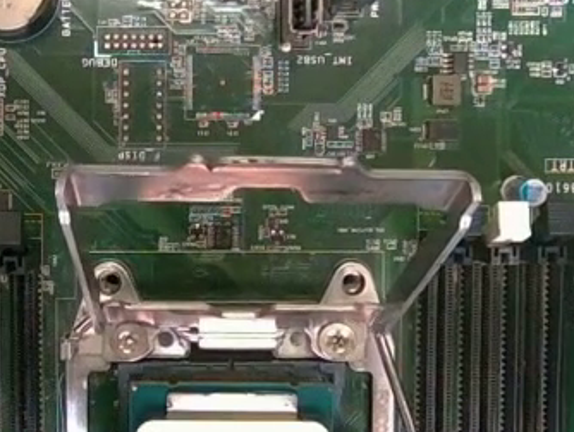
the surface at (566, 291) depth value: 165 mm.
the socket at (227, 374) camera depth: 153 mm.
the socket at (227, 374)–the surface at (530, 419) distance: 72 mm.
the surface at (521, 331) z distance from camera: 166 mm.
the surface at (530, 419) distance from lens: 166 mm.
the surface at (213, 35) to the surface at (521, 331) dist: 99 mm.
